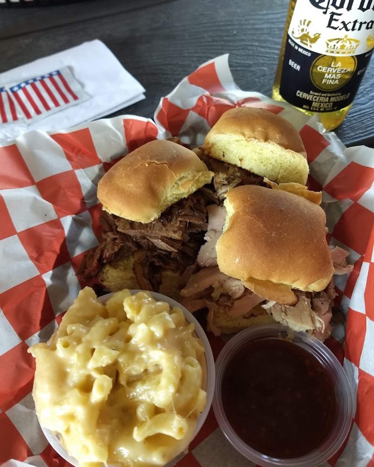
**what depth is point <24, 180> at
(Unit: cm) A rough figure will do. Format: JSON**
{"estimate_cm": 35}

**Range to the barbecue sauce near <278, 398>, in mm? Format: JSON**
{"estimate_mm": 313}

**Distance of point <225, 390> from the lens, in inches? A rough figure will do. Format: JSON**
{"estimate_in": 13}

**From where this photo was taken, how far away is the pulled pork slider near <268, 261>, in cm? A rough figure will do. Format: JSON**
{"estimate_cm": 30}

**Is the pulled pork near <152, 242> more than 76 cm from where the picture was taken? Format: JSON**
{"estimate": false}

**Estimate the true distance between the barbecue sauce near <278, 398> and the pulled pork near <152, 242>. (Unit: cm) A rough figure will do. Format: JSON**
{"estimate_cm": 10}

